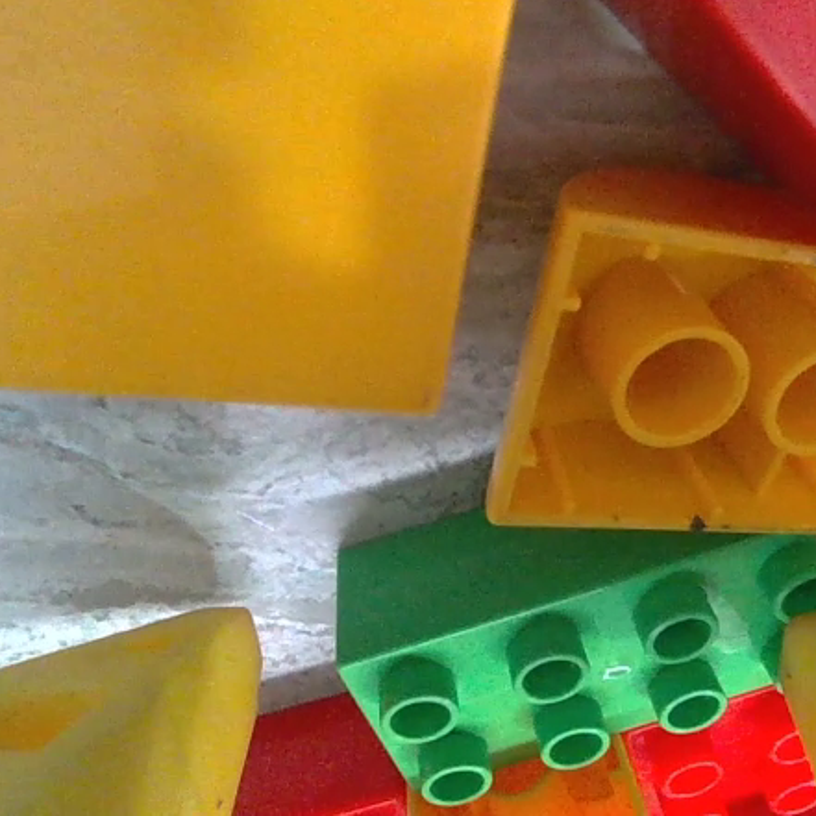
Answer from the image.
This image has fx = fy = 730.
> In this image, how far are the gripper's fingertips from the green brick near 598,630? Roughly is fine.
11 millimetres
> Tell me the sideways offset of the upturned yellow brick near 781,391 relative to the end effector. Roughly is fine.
right by 25 millimetres
